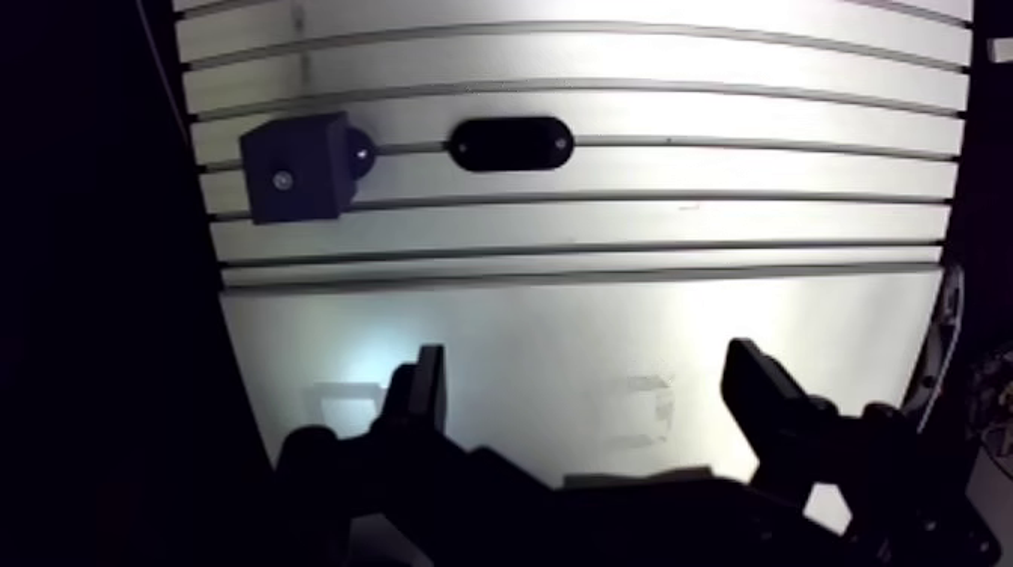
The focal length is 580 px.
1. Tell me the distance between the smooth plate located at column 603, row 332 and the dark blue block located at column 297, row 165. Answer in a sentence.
The segment joining the smooth plate located at column 603, row 332 and the dark blue block located at column 297, row 165 has a length of 32.0 cm.
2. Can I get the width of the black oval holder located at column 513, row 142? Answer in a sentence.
For the black oval holder located at column 513, row 142, the width is 4.6 cm.
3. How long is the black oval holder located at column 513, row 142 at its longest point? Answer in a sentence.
Measured end to end, the black oval holder located at column 513, row 142 is approximately 11.1 cm.
